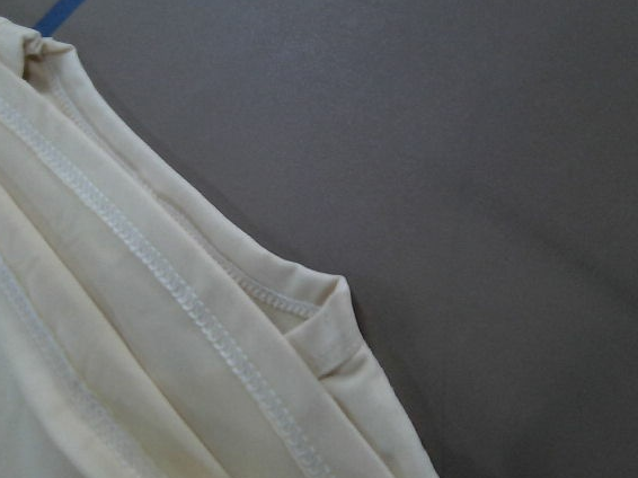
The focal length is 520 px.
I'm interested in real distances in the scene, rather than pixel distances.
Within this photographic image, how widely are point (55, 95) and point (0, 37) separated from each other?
29 mm

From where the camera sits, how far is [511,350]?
16.0cm

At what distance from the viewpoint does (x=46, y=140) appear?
0.199 meters

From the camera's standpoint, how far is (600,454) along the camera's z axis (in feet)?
0.486

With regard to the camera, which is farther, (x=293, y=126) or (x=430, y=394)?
(x=293, y=126)

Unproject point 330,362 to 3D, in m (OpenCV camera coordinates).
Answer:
(0.004, 0.040, 0.168)

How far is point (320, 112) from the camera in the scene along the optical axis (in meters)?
0.190

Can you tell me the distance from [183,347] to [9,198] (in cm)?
9.1

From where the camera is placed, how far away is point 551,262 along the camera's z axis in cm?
16.2

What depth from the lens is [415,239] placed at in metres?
0.173

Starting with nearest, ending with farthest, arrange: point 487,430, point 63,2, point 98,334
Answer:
point 487,430 < point 98,334 < point 63,2

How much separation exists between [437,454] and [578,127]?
0.373 feet

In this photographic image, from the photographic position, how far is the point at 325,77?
0.192 meters

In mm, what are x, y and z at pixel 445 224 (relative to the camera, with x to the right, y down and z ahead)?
(42, -5, 172)

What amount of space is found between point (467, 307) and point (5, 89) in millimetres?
191

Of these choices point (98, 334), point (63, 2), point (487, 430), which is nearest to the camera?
point (487, 430)

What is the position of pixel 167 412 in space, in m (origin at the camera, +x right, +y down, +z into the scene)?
(-0.049, 0.056, 0.170)

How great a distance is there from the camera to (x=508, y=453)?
15.4 cm

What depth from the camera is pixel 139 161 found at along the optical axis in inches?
7.80

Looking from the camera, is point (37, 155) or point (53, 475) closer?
point (53, 475)

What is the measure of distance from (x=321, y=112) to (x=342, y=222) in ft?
0.138

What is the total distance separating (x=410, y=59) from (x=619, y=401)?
0.130 meters

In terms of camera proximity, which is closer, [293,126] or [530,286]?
[530,286]
